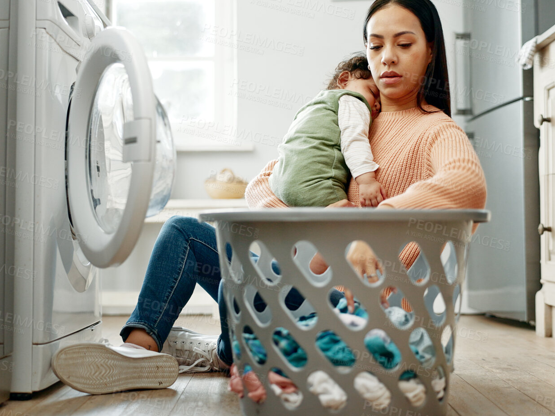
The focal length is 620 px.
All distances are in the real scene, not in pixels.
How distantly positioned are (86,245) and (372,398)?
0.56 metres

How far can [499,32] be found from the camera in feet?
7.51

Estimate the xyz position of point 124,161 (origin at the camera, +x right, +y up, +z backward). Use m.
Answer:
(-0.23, 0.07, -0.94)

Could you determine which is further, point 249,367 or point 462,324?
point 462,324

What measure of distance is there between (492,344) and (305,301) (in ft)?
3.53

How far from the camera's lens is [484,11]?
245 centimetres

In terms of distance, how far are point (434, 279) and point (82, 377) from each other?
620mm

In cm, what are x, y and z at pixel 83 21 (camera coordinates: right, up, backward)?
(-41, 40, -130)

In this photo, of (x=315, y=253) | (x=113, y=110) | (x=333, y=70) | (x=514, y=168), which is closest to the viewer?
(x=315, y=253)

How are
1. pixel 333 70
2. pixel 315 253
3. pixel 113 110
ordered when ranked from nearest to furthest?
pixel 315 253, pixel 113 110, pixel 333 70

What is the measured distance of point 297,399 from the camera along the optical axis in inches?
33.7

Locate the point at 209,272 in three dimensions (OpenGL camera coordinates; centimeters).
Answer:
(-14, -14, -129)

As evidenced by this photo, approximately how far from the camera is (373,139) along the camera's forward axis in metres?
1.19

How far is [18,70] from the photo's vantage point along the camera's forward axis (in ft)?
3.53

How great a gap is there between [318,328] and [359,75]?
26.0 inches

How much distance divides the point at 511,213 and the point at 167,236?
140 cm

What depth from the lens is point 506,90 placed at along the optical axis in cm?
224

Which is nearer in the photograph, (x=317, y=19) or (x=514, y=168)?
(x=514, y=168)

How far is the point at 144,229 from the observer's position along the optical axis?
2.64 metres

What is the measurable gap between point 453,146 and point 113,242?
580mm

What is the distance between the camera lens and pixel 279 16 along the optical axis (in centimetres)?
273

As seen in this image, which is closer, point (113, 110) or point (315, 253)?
point (315, 253)

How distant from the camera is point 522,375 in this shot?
135 centimetres
